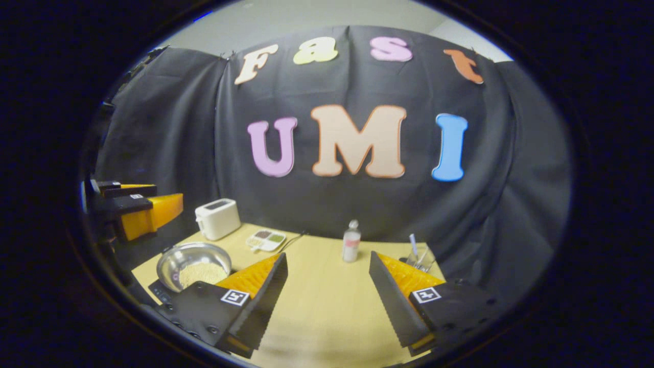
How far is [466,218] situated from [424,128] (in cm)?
50.2

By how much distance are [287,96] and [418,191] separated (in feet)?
2.352

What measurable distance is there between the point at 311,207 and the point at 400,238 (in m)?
0.444

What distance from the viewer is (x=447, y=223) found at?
58.3 centimetres

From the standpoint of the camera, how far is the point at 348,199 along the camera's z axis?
677mm

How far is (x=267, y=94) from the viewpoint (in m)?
0.600

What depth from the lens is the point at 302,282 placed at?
0.453 meters

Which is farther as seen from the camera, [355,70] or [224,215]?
[224,215]

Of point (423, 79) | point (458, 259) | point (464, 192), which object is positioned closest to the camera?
point (423, 79)

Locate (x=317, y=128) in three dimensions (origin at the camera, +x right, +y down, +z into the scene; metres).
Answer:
(-0.043, -0.276, 0.622)

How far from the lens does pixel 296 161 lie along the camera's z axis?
0.686 m

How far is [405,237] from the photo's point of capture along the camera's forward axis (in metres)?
0.663

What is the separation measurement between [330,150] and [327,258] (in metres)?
0.487

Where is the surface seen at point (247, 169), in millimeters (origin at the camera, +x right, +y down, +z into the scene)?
(-403, -108, 753)

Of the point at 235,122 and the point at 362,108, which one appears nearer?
the point at 362,108

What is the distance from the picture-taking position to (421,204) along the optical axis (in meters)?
0.601

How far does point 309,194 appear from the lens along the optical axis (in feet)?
2.357

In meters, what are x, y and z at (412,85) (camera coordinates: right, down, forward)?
(0.340, -0.467, 0.469)

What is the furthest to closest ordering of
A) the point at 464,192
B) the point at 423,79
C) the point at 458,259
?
the point at 458,259
the point at 464,192
the point at 423,79

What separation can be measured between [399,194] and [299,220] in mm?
475

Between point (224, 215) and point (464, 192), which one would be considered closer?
point (464, 192)

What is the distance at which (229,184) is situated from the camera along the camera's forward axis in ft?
2.662

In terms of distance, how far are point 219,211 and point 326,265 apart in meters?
0.539
